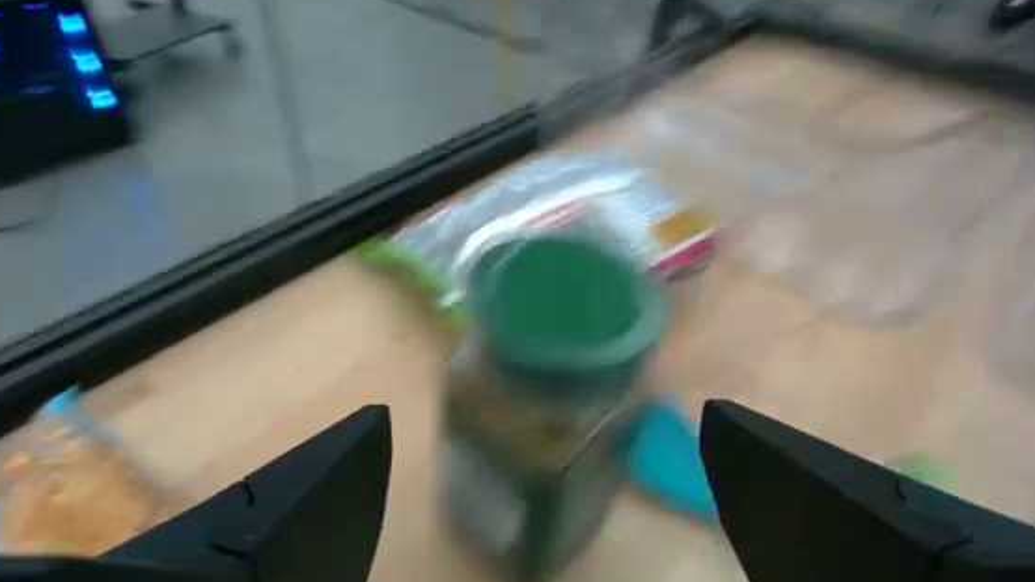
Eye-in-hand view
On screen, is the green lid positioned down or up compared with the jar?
Up
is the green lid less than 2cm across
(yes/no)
No
